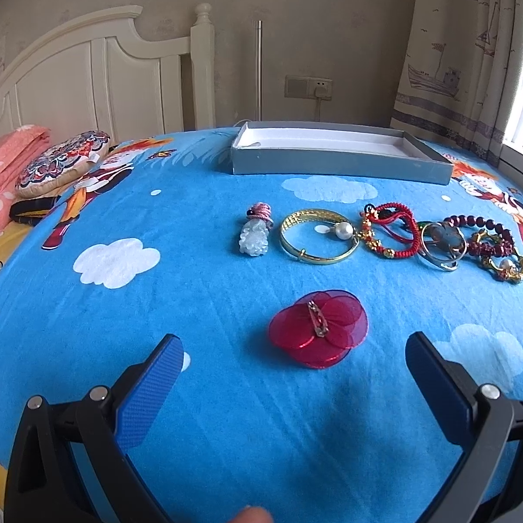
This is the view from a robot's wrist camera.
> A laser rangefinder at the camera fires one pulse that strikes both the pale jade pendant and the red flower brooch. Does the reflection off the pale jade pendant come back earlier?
no
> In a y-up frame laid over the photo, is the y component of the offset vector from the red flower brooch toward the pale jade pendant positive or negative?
positive
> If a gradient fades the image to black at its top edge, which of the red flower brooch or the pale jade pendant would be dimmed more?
the pale jade pendant
